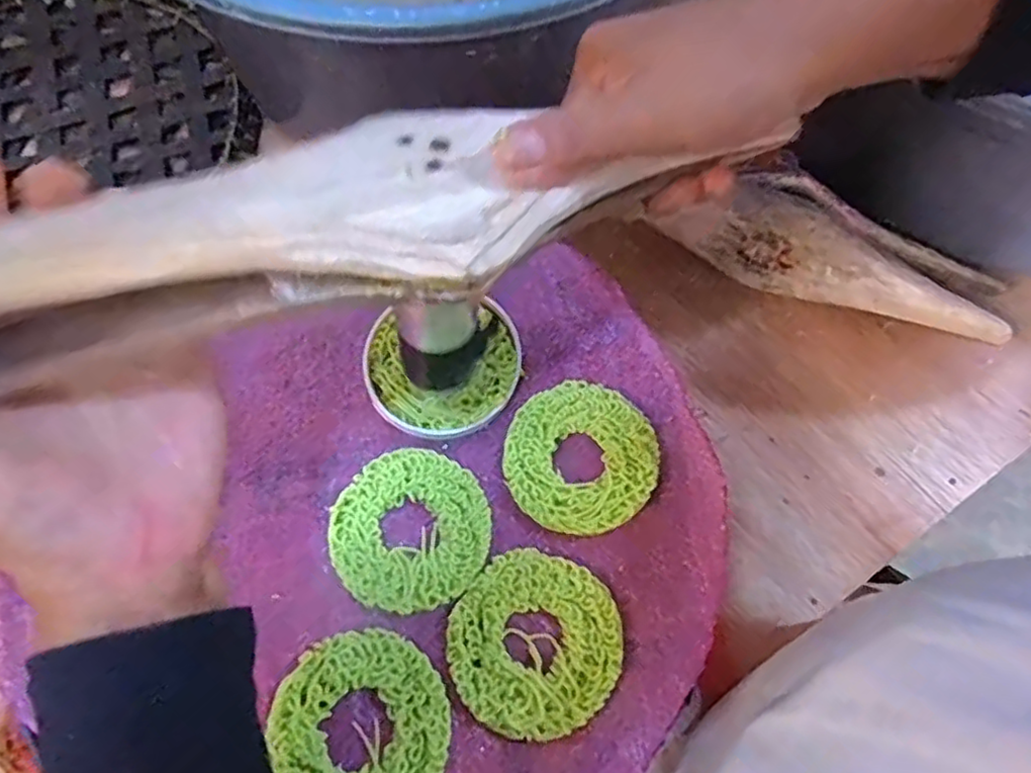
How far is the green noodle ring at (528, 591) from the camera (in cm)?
31.0
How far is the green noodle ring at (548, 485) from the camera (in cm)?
34.7
